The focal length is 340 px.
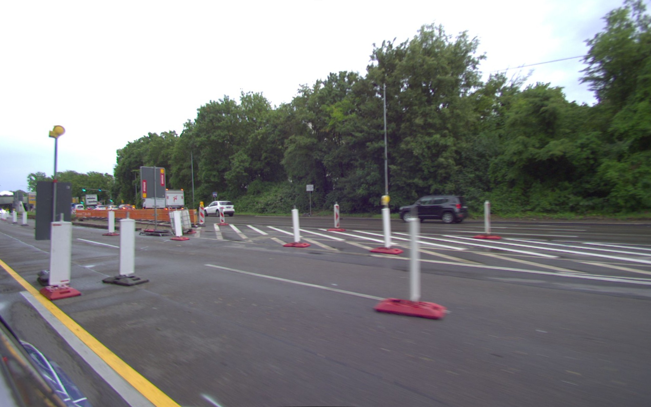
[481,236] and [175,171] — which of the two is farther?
[175,171]

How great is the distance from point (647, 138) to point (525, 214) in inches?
273

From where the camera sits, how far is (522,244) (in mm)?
10329

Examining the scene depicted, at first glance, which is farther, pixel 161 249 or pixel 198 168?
pixel 198 168

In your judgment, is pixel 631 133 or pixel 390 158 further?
pixel 390 158

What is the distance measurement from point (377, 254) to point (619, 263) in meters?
5.31

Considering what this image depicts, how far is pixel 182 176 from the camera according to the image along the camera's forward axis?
56.2m

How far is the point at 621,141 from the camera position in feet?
64.6

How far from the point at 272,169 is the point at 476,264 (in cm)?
4190

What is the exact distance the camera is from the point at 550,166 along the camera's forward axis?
2170 cm

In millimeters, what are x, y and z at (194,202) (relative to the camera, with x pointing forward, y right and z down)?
(57446, -21360, -27)

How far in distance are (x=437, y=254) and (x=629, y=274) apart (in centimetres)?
383

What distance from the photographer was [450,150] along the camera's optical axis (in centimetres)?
2442

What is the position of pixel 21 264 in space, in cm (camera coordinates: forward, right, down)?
(951, -842, 169)

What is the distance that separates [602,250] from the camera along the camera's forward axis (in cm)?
865

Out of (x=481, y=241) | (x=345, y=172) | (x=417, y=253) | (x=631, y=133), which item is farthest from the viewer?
(x=345, y=172)

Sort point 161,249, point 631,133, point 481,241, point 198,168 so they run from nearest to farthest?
point 481,241
point 161,249
point 631,133
point 198,168

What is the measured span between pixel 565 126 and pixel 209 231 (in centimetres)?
2296

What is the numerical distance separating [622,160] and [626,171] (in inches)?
114

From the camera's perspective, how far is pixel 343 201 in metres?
31.6

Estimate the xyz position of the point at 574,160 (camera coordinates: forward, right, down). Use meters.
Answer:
(19.83, 14.89, -2.38)

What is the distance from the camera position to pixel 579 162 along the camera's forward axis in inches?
746

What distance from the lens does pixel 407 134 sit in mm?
27140
